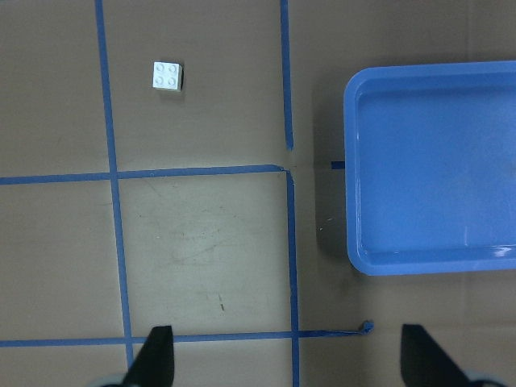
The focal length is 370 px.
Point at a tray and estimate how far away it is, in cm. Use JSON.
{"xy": [430, 131], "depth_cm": 49.8}
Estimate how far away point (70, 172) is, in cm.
51.4
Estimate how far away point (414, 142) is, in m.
0.50
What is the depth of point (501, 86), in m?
0.49
